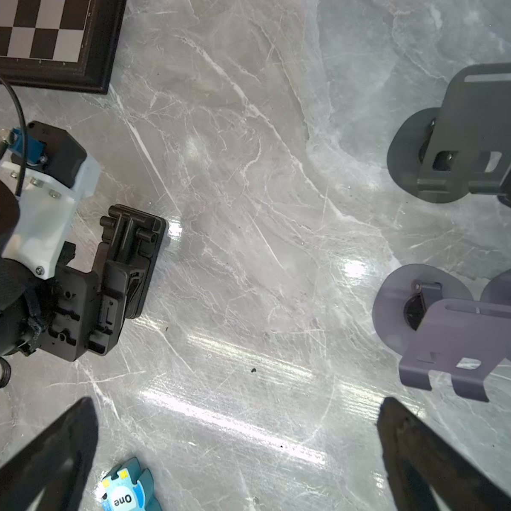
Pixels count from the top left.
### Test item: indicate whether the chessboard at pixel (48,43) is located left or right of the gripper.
Left, no doubt.

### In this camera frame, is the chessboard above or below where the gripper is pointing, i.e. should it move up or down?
It has to go up to point at the chessboard.

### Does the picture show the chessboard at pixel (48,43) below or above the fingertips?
The chessboard at pixel (48,43) appears above the fingertips in the picture.

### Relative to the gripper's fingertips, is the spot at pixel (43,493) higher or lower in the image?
In the image, the spot at pixel (43,493) appears lower than the gripper's fingertips.

